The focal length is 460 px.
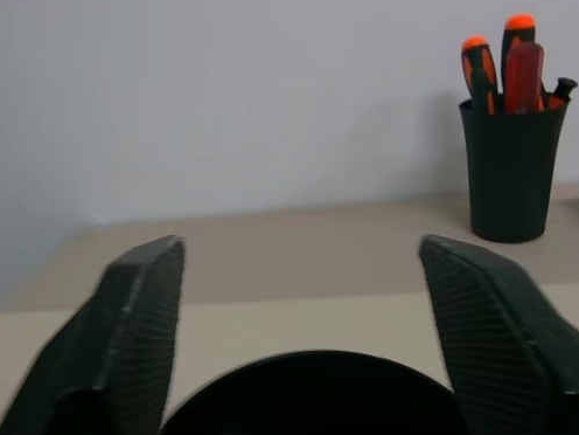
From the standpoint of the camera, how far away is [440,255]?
0.093 meters

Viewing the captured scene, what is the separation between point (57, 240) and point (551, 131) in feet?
1.877

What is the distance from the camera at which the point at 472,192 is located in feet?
1.474

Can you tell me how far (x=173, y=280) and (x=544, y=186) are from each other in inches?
16.28

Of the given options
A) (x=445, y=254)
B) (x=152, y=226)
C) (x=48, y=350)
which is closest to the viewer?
(x=48, y=350)

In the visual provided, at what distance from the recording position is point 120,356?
0.063m

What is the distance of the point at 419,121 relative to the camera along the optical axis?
51.2 cm

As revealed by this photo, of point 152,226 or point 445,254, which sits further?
point 152,226

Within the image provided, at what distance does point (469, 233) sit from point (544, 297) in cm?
41.5

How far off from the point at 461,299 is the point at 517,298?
1.4 cm

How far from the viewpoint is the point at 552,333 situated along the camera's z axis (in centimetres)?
6.6

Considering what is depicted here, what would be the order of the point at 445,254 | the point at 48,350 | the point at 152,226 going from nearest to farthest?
1. the point at 48,350
2. the point at 445,254
3. the point at 152,226

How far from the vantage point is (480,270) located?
7.7cm

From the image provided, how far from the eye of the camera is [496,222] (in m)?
0.438

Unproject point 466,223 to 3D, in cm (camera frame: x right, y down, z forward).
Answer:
(17.8, 0.6, 47.8)

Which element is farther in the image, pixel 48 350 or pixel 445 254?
pixel 445 254

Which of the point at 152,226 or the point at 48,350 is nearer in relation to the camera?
the point at 48,350

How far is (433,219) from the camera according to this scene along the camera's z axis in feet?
1.626

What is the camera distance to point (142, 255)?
0.083 meters

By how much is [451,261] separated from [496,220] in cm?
38.5

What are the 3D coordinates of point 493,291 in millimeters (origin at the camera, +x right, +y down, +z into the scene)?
(31, 11, 73)

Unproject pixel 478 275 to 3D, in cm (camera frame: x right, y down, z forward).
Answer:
(3.1, 0.9, 7.7)
